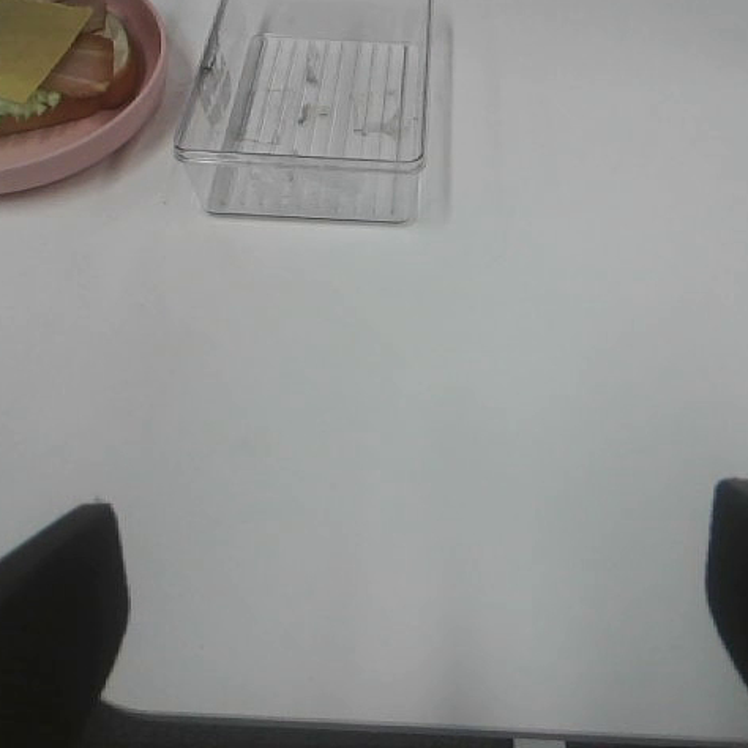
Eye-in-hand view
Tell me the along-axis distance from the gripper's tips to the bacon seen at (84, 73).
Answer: Estimated 40.7 centimetres.
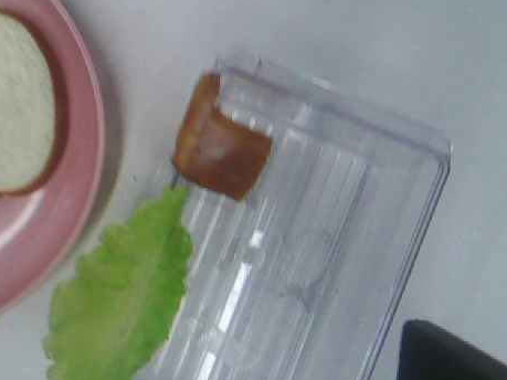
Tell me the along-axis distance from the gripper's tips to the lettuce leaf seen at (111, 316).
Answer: Estimated 11.0 centimetres.
